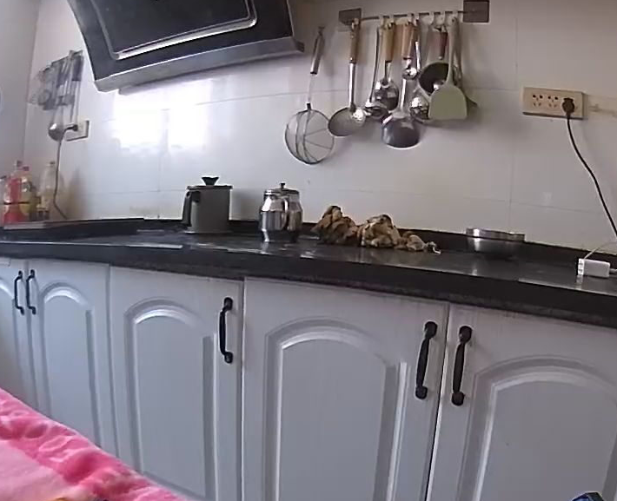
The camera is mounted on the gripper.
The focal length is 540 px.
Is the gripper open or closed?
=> The gripper can't be seen in this photo, so there's no way to tell.
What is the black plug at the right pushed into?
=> the outlet on the wall
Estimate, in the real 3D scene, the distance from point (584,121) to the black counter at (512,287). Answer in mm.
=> Best guess: 707 millimetres.
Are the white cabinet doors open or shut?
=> The white cabinet doors are shut.
